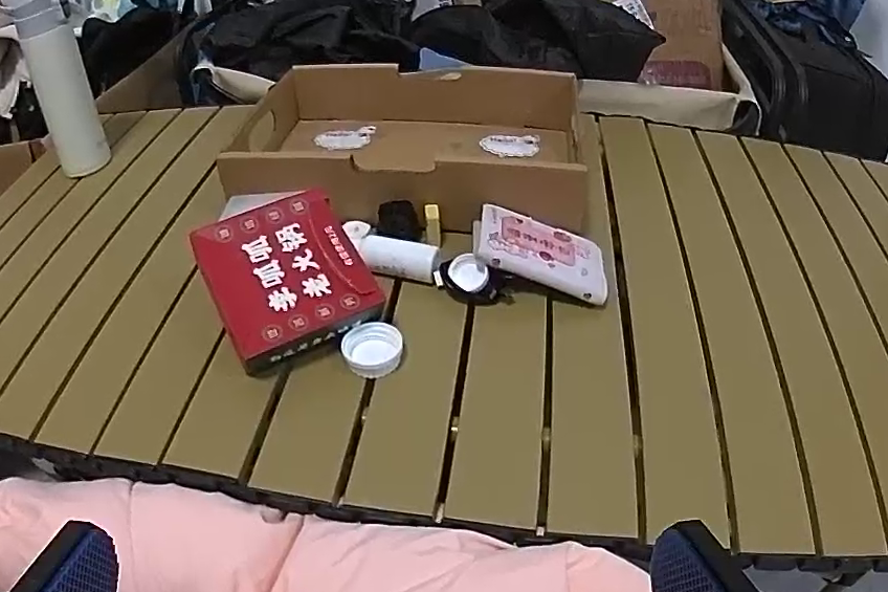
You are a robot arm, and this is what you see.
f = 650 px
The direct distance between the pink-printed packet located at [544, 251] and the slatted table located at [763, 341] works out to 18.3 cm.
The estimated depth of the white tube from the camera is 48.3 cm.
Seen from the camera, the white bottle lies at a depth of 60.3 cm.
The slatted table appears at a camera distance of 42.2 cm.
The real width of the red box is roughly 10.5 cm.
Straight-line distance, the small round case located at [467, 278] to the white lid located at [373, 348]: 9.2 cm.
